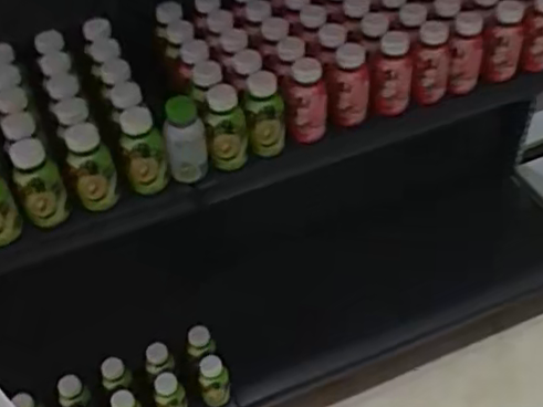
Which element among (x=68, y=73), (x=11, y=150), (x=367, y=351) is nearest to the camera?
(x=11, y=150)

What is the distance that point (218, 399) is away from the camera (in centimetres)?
139.9

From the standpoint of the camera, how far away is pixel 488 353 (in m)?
1.619

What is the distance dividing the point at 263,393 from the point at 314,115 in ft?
2.076

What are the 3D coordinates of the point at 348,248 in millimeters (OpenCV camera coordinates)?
(143, 83, 1305)

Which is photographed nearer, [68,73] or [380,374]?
[68,73]

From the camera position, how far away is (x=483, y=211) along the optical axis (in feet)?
4.525

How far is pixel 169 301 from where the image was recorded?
4.462ft

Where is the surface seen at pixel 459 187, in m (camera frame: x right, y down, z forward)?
(0.350, -0.030, 1.314)

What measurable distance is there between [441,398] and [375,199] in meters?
0.605

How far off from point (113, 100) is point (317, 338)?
0.657m

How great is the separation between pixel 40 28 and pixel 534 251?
1.091 meters

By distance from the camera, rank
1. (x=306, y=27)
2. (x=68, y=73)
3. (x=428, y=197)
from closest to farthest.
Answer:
1. (x=68, y=73)
2. (x=306, y=27)
3. (x=428, y=197)

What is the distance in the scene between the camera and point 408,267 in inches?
54.67

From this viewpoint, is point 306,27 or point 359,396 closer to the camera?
point 306,27

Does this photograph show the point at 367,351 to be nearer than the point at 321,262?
No

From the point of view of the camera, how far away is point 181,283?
135.2 cm

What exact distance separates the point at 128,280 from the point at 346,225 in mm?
425

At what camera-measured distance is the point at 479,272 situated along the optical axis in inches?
58.61

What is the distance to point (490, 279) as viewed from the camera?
4.960 ft

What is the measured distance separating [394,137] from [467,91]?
159 millimetres

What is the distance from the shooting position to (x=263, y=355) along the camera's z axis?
1406 millimetres

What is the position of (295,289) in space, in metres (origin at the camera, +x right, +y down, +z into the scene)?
(0.046, 0.163, 1.345)
